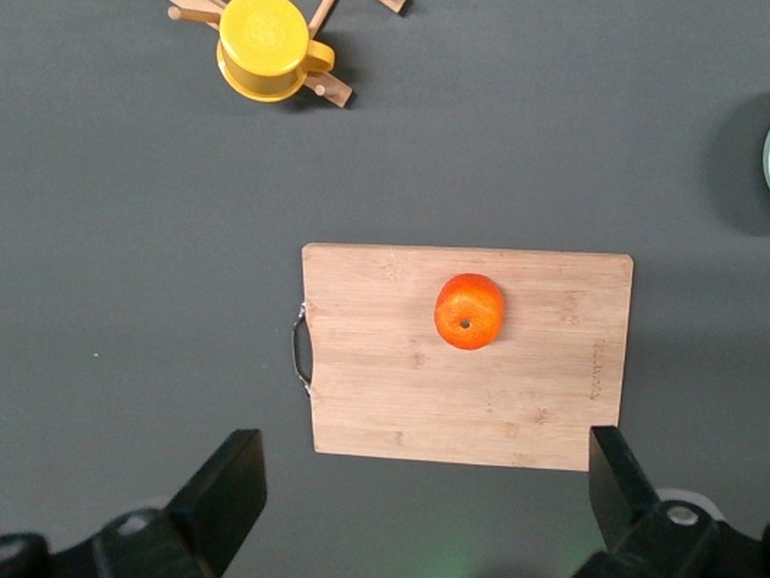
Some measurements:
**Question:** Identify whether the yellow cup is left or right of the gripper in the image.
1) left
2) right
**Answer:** 1)

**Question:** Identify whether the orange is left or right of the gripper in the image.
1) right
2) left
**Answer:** 1)

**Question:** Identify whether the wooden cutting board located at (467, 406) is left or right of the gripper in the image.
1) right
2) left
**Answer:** 1)

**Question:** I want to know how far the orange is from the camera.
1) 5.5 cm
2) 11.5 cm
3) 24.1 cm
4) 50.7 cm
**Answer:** 4)

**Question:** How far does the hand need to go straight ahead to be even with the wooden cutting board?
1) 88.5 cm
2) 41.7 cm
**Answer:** 2)

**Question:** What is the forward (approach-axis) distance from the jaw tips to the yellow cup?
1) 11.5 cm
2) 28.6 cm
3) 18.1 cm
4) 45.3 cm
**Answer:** 2)

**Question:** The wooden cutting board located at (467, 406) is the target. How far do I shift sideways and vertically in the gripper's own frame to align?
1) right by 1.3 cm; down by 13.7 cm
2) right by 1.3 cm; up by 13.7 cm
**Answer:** 1)

